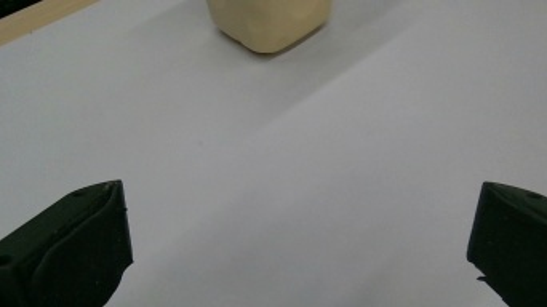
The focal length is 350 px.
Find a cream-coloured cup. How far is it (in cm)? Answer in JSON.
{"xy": [266, 24], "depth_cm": 24.5}
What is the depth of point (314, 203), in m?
0.20
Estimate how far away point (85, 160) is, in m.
0.23
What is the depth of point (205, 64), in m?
0.28
